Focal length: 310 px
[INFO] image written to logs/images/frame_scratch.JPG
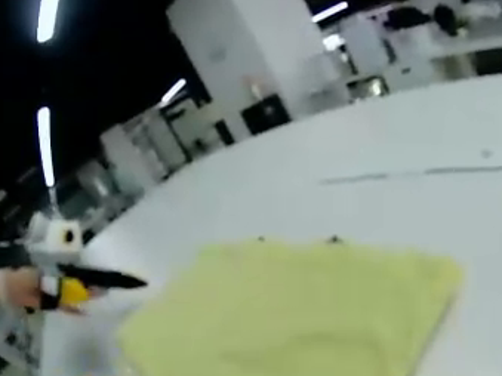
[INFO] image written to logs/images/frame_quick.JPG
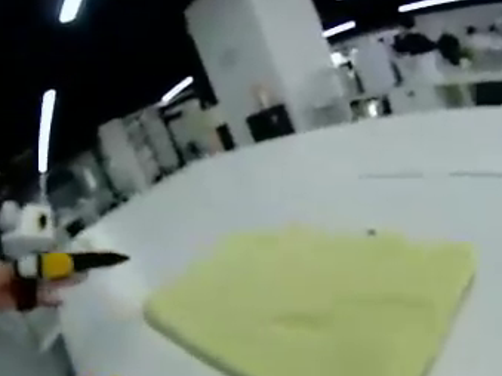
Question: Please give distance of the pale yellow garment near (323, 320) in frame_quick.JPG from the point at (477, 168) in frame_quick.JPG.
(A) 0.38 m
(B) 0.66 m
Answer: A

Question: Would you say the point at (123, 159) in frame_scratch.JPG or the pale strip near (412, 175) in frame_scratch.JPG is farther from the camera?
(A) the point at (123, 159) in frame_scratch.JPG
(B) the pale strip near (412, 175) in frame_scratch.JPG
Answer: A

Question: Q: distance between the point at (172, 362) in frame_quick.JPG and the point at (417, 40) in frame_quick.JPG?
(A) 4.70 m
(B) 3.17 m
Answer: A

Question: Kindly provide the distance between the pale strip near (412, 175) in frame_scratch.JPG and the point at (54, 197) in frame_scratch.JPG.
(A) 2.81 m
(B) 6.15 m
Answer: B

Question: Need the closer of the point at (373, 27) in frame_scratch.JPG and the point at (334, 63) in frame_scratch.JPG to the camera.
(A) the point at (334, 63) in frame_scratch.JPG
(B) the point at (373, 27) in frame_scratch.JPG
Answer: B

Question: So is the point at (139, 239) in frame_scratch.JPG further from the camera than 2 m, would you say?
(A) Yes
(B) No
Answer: B

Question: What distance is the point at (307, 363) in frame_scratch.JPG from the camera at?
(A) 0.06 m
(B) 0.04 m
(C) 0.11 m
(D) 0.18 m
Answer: D

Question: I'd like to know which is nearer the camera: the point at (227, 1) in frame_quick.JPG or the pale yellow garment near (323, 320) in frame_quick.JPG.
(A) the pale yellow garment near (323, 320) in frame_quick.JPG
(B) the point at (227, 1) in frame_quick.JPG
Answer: A

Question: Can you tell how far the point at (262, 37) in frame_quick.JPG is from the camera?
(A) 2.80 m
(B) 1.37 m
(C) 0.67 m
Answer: A

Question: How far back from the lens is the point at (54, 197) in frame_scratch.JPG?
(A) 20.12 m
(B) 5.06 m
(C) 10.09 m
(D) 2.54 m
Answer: B

